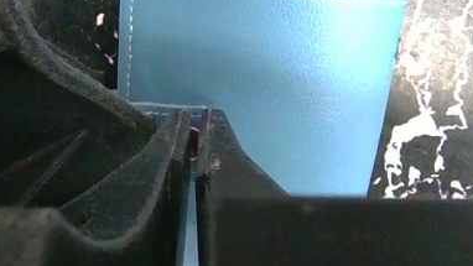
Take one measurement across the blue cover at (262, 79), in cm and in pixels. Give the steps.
Actual size ≈ 7.7 cm
Opposite edges: (119, 60), (387, 97)
Size in pixels = √((387 - 119)² + (97 - 60)²) = 271 px
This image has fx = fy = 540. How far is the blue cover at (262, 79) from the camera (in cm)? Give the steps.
Distance from the camera = focal length × actual size / size in pixels = 540 × 7.7 / 271 = 15.3 cm
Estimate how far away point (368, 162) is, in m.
0.154
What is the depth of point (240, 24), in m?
0.147
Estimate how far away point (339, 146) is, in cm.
15.3
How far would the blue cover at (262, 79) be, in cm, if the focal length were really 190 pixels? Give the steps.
Distance from the camera = focal length × actual size / size in pixels = 190 × 7.7 / 271 = 5.4 cm
